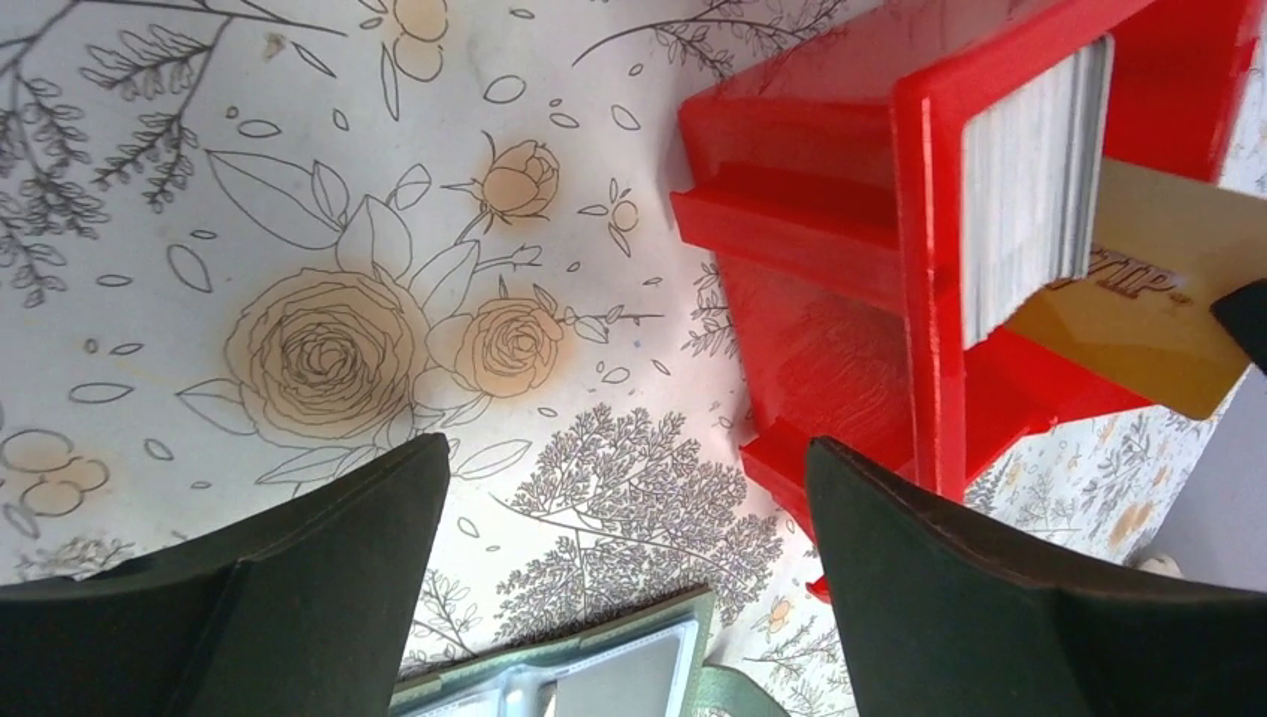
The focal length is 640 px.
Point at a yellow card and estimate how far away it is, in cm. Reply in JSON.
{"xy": [1128, 321], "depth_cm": 16.7}
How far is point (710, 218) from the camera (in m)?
0.156
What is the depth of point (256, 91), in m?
0.113
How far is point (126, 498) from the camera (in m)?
0.124
